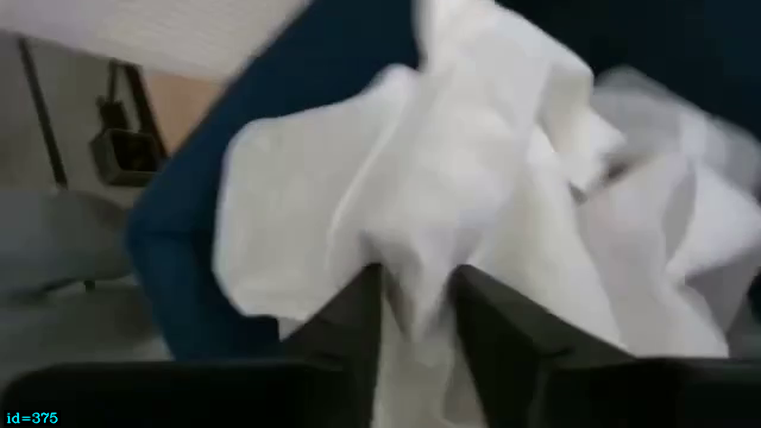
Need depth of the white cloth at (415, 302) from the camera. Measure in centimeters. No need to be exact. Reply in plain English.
It's roughly 10 cm from the lens.
